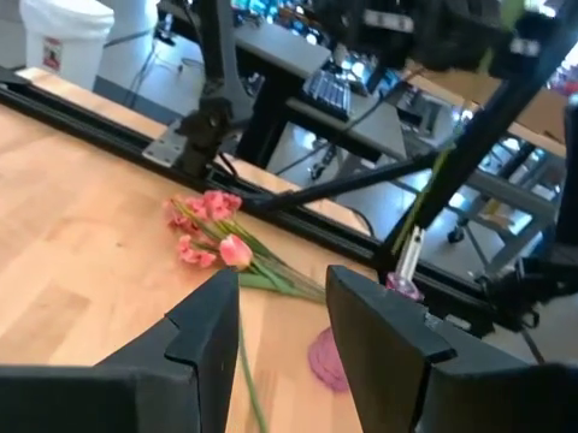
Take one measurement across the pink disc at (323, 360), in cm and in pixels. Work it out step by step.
True span ≈ 6.5 cm
Edge pixels: (316, 336), (333, 391)
Span in the image = √((333 − 316)² + (391 − 336)²) = 58 px
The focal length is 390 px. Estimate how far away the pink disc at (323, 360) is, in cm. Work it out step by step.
Depth = focal length × true span ÷ span in the image = 390 × 6.5 ÷ 58 = 43.7 cm
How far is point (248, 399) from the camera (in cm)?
40.0
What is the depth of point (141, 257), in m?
0.500
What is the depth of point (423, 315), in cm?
7.4
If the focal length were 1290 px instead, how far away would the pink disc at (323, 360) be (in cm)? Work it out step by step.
Depth = focal length × true span ÷ span in the image = 1290 × 6.5 ÷ 58 = 144.6 cm
